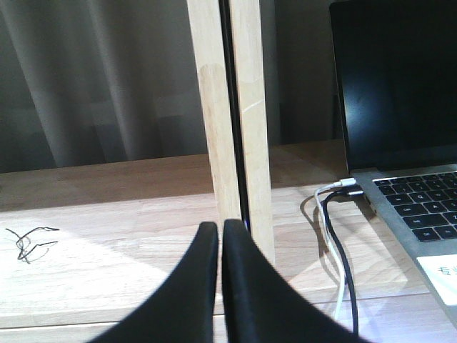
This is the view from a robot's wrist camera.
If the hand keeps moving straight where it points, how far until the fingertips are level with the laptop?
1: 27 in 2: 50 in 3: 14 in 4: 95 in
3: 14 in
If the gripper were to line up with the laptop, would it shift left or right?
1: right 2: left
1: right
